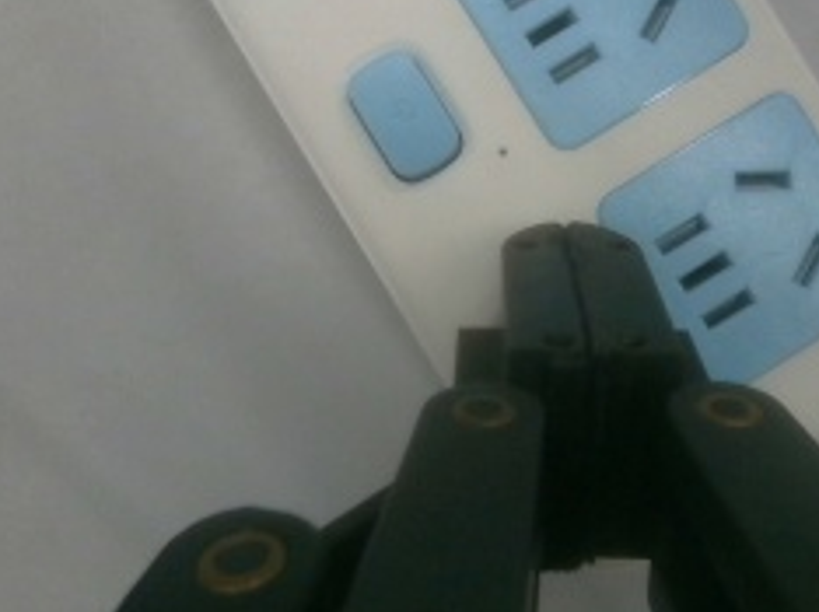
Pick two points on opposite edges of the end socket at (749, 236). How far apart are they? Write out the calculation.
Real size ≈ 3.4 cm
Edges: (690, 148), (818, 340)
Apparent size = sqrt((818 - 690)^2 + (340 - 148)^2) = 231 px
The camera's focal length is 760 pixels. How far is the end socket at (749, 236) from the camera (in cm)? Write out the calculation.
Depth = focal length * real size / apparent size = 760 * 3.4 / 231 = 11.2 cm
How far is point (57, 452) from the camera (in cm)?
13.8
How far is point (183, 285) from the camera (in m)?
0.14
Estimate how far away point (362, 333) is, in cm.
14.0
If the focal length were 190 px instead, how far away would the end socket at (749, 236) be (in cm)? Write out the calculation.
Depth = focal length * real size / apparent size = 190 * 3.4 / 231 = 2.8 cm
